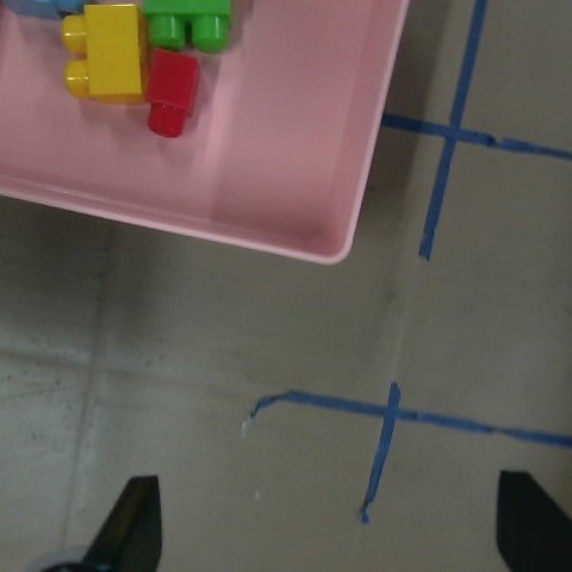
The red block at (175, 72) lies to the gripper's left.
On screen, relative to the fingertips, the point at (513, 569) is lower.
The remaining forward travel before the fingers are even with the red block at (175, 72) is 10.3 in.
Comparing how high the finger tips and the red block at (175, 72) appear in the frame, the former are lower.
